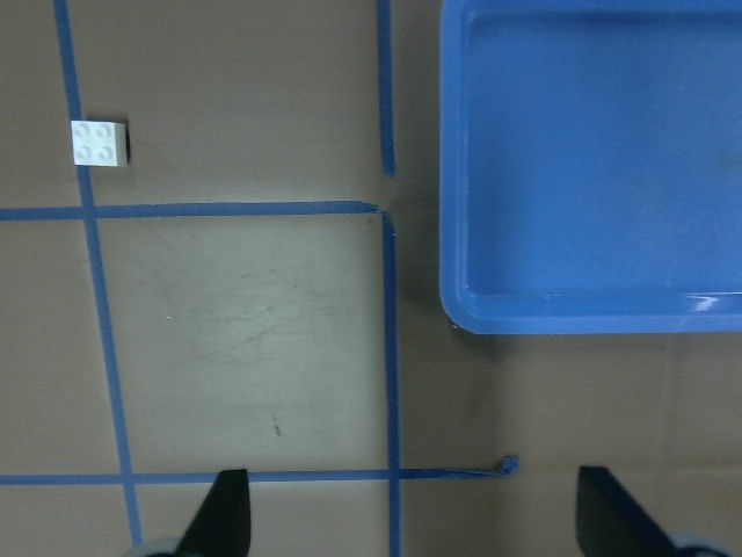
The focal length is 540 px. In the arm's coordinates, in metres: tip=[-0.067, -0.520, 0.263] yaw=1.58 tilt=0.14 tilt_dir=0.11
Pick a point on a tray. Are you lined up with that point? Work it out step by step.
Tray: pixel (591, 115)
Going straight down, the gripper lands at: (384, 270)
Gap right in the picture ≈ 0.151 m
Gap up in the picture ≈ 0.115 m
Picture right, in the arm's axes = (cos(yaw), sin(yaw)) = (cos(1.58), sin(1.58)) = (-0.009, 1.000)
Picture up, in the arm's axes = (-sin(yaw), cos(yaw)) = (-1.000, -0.009)
Move = gap right · picture right + gap up · picture up = 0.151 · (-0.009, 1.000) + 0.115 · (-1.000, -0.009) = (-0.116, 0.150) m
New position = tip + move = (-0.067, -0.520) + (-0.116, 0.150) = (-0.183, -0.370) m
Distance to move = √((-0.116)² + 0.150²) = 0.190 m
Lined up (within 0.02 m)? 0.190 ≥ 0.02, so no
